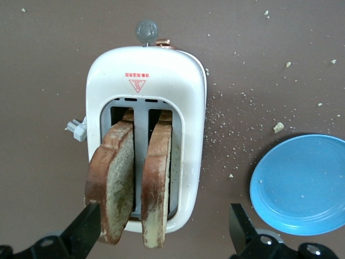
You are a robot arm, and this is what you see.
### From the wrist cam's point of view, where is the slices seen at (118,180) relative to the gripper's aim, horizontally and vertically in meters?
0.048 m to the left, then 0.006 m up

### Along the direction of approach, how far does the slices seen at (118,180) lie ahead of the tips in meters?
0.045 m

